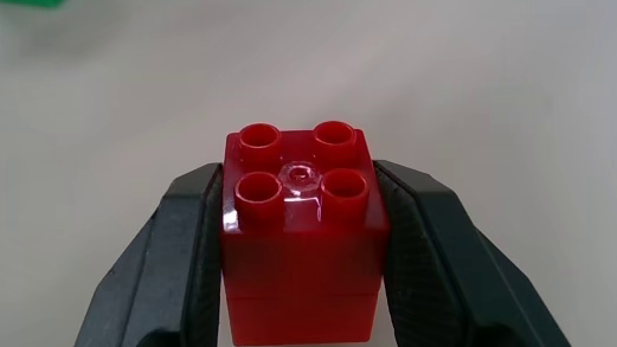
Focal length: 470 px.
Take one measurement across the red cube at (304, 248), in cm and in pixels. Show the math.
Real size ≈ 4.5 cm
Edges: (303, 131), (306, 343)
Apparent size = √((306 - 303)² + (343 - 131)²) = 212 px
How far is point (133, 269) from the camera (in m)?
0.06
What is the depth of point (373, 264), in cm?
8.5
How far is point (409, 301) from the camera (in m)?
0.07
